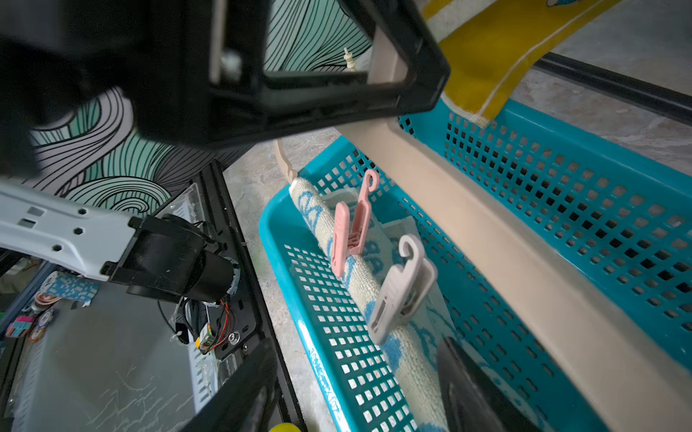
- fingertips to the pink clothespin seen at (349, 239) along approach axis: 7 cm
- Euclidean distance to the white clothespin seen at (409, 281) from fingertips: 4 cm
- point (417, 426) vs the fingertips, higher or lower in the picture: lower
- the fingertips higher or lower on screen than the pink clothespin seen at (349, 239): lower
